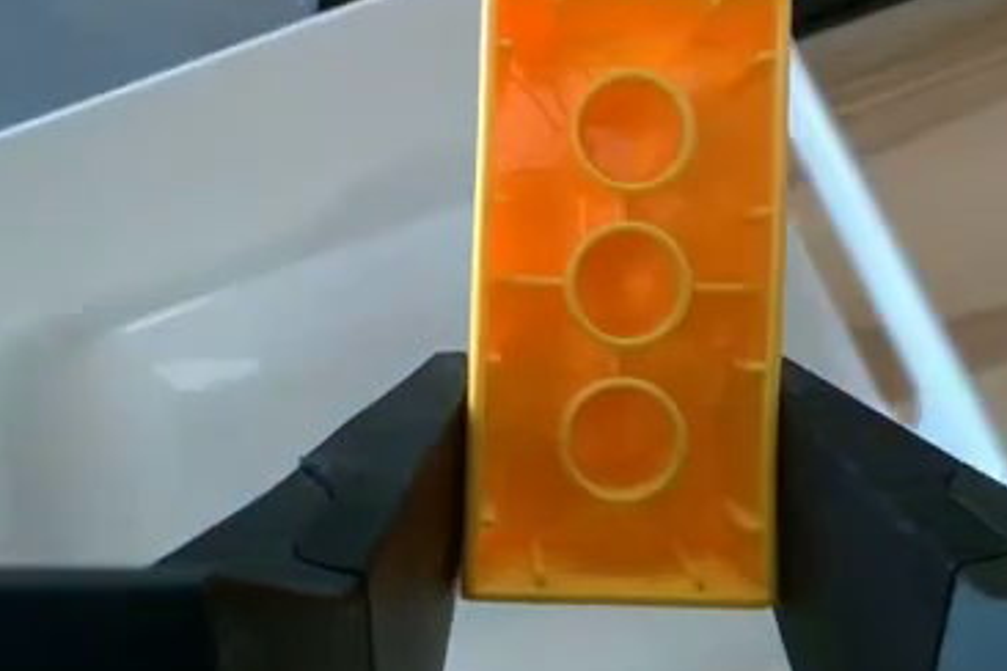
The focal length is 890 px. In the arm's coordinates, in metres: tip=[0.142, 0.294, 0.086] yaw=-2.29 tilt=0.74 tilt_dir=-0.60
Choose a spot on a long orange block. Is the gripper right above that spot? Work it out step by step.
Long orange block: at (625, 353)
Where the gripper would land: (611, 400)
Gap right in the picture ≈ 0.003 m
Gap up in the picture ≈ 0.000 m
Picture right, in the arm's axes = (cos(yaw), sin(yaw)) = (cos(-2.29), sin(-2.29)) = (-0.659, -0.752)
Picture up, in the arm's axes = (-sin(yaw), cos(yaw)) = (0.752, -0.659)
Move = gap right * picture right + gap up * picture up = 0.003 * (-0.659, -0.752) + 0.000 * (0.752, -0.659) = (-0.002, -0.002) m
Goal = tip + move = (0.142, 0.294) + (-0.002, -0.002) = (0.140, 0.292) m
Length of the move = sqrt((-0.002)^2 + (-0.002)^2) = 0.003 m
Lined up (within 0.02 m)? 0.003 < 0.02, so yes
